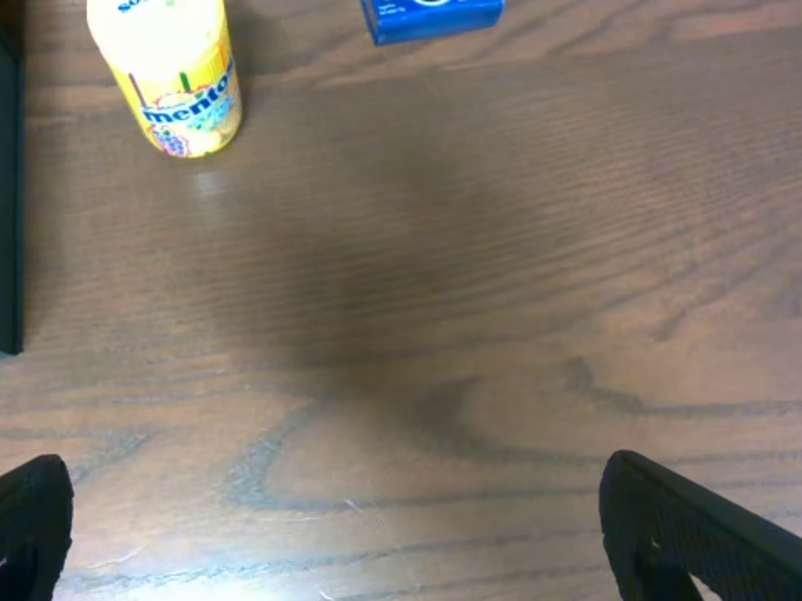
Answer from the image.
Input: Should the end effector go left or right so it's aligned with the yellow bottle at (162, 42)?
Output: Hmm, left.
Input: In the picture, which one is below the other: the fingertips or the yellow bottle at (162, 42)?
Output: In the picture, the fingertips are below the yellow bottle at (162, 42).
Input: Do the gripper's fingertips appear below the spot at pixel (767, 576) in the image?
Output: No.
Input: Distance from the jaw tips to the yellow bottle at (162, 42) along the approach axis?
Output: Roughly 16.9 centimeters.
